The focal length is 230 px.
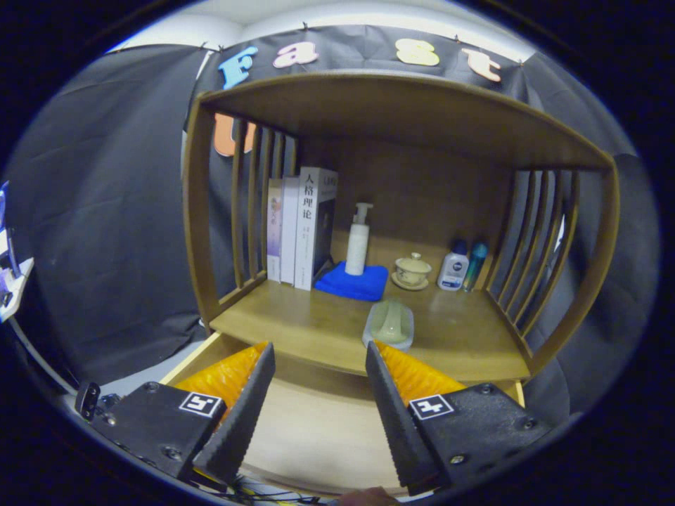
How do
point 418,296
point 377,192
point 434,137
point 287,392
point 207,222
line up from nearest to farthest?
point 207,222 → point 287,392 → point 434,137 → point 418,296 → point 377,192

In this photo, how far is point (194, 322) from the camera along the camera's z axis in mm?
1103

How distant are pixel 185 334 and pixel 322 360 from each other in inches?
47.78

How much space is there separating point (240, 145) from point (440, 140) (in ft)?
1.186

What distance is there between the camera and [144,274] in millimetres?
808

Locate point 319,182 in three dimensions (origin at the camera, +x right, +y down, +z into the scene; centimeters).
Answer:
(-3.1, -14.4, 38.4)

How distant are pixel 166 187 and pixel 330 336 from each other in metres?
1.064

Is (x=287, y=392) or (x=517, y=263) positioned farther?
(x=517, y=263)

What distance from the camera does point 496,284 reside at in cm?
43.4

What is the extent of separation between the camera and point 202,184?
25.2 cm

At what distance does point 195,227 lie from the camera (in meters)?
0.260

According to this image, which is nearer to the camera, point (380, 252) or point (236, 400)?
point (236, 400)

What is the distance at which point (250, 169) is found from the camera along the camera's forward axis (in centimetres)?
35.8

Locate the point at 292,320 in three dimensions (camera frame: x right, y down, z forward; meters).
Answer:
(-0.071, 0.124, 0.347)

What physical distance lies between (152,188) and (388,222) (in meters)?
1.031

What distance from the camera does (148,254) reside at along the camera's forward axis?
811mm

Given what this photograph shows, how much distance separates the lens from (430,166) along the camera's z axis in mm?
450

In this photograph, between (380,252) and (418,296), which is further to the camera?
(380,252)

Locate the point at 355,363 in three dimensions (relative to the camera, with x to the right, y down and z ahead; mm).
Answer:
(25, 165, 261)

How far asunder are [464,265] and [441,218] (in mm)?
136

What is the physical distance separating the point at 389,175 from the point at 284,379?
1.735 feet

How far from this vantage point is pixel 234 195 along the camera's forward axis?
0.330m

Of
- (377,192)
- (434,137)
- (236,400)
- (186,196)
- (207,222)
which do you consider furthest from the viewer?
(377,192)
